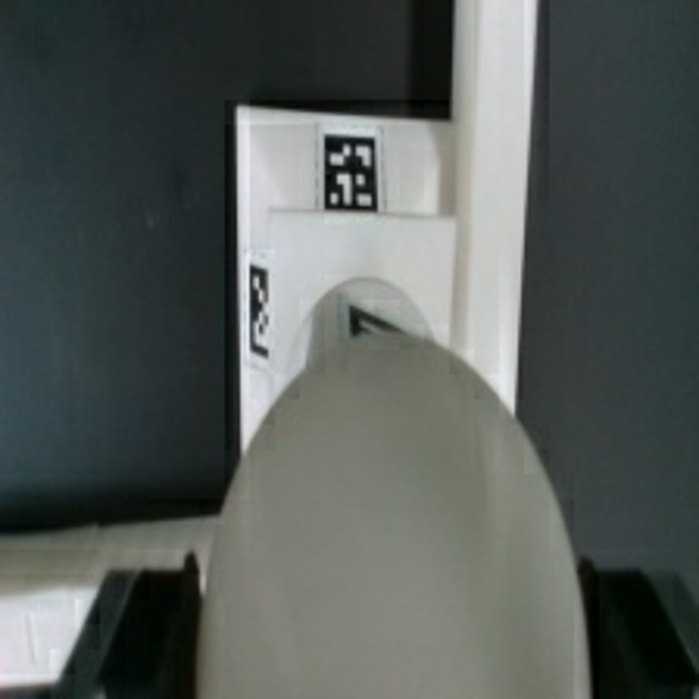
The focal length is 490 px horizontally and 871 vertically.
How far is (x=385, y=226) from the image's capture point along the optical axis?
0.15 meters

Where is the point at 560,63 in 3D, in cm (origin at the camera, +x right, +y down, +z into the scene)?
(8.6, -6.6, 20.6)

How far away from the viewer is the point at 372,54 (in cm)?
19.8

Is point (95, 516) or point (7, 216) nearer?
point (7, 216)

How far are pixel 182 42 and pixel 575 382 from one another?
18.8cm

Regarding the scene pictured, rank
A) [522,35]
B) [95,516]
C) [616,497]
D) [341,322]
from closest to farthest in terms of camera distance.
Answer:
[341,322]
[522,35]
[95,516]
[616,497]

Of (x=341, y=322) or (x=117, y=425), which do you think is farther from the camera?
(x=117, y=425)

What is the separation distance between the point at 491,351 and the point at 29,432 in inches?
7.41

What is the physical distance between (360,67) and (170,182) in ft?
0.26

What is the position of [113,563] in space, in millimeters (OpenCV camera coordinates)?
(-94, 48, 194)

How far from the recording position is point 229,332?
0.21 metres

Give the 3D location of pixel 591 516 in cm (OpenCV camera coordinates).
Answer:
(11.4, 4.7, 23.8)

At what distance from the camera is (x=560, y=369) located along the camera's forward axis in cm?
22.6

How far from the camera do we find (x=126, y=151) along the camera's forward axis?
0.19 meters

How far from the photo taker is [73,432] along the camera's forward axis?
20.7 cm

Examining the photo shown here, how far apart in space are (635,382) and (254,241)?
0.18 metres

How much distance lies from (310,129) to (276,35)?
2.5 centimetres

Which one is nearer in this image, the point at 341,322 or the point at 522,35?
the point at 341,322

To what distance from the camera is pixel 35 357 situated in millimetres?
201

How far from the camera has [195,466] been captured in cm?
21.5

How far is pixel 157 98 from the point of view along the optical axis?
0.630 feet

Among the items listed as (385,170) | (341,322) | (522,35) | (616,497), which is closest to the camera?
(341,322)
